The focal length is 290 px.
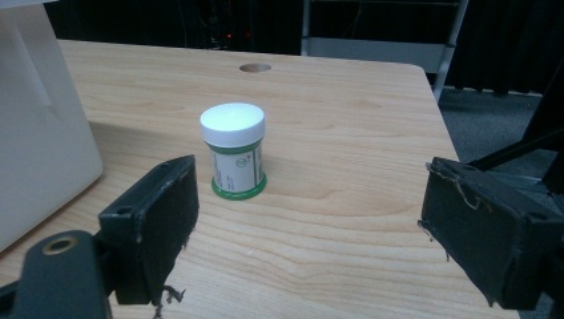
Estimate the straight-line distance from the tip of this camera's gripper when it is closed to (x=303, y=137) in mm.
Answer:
161

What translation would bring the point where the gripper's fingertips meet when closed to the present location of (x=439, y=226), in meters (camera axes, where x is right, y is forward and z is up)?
(0.039, -0.025, -0.014)

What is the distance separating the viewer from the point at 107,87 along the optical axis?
38.0 cm

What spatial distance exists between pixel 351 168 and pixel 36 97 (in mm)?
209

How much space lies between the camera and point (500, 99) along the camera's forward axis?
190.4 cm

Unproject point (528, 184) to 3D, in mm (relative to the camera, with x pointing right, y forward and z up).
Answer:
(1023, 1187, -103)

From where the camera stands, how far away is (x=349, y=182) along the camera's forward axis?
0.215 metres

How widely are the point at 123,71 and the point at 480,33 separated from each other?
2.078 metres

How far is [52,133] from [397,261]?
8.40 inches

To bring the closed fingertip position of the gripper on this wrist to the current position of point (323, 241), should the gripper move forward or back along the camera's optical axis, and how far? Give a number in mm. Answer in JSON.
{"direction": "forward", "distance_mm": 57}

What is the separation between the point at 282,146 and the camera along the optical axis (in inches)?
10.13

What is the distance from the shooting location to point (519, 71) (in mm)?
1832

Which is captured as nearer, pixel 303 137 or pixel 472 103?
pixel 303 137

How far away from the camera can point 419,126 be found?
0.953ft

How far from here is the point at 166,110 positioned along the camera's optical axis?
318 mm

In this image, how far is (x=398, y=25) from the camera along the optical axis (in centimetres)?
176.3

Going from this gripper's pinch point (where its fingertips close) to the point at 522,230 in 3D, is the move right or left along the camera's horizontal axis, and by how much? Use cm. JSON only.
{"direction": "right", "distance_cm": 4.2}

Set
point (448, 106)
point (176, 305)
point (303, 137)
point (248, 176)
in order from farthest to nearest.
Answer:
1. point (448, 106)
2. point (303, 137)
3. point (248, 176)
4. point (176, 305)

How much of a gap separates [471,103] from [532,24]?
529mm

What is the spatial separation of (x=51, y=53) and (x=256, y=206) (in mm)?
150

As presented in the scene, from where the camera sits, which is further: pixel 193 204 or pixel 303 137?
pixel 303 137

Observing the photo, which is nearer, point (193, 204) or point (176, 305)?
point (193, 204)

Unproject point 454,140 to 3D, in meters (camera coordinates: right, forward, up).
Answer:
(0.870, 1.449, 0.096)

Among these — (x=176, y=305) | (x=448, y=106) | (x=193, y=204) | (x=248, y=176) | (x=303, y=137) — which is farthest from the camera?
(x=448, y=106)

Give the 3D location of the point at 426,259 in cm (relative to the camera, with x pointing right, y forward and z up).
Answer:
(8.0, 15.9, -5.6)

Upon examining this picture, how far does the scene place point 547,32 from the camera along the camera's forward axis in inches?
67.06

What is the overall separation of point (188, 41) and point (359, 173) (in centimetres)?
194.2
